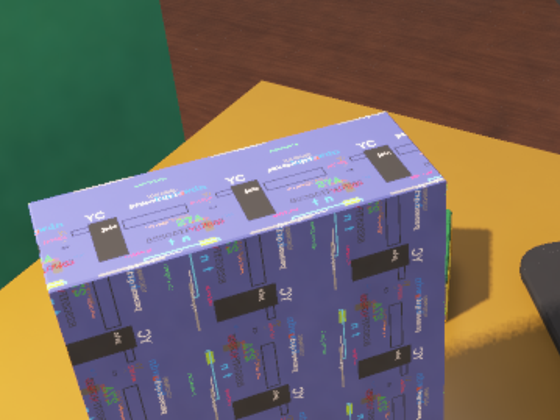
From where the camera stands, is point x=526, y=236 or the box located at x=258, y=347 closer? the box located at x=258, y=347
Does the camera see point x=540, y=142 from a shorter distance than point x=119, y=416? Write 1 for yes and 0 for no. 0
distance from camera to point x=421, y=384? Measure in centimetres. 45.3 cm
